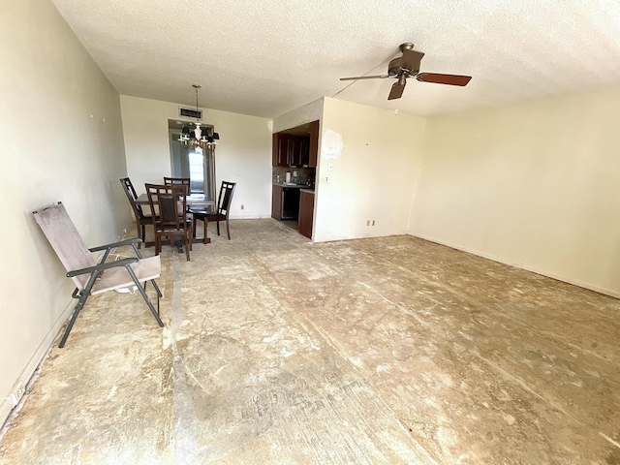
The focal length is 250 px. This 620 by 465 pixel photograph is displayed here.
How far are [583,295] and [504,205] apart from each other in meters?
1.51

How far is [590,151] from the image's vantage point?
3068 millimetres

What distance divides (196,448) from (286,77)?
11.9ft

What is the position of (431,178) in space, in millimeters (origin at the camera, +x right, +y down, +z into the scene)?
(2435, -1077, 4969)

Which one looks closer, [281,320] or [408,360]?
[408,360]

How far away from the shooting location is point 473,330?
83.0 inches

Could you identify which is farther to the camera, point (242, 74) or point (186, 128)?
point (186, 128)

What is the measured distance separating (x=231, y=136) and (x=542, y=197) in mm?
5665

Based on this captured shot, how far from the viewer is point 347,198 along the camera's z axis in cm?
457

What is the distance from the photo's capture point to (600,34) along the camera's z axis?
1914mm

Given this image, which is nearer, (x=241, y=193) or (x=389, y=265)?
(x=389, y=265)

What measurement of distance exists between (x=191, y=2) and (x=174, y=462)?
281 centimetres

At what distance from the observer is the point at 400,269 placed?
340 cm

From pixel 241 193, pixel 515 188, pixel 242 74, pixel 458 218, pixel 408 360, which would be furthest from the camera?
pixel 241 193

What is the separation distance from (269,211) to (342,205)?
8.01ft

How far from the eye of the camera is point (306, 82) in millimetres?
3361

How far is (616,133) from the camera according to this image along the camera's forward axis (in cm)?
288

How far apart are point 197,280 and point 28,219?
143cm

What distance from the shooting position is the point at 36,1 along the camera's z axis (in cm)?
173

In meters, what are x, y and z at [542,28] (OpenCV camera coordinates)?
(1.77, -1.55, 1.89)

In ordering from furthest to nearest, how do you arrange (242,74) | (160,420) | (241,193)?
(241,193), (242,74), (160,420)

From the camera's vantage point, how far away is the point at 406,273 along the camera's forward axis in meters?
3.28

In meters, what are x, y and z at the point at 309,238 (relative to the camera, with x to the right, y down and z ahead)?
(-0.01, 0.12, 4.63)
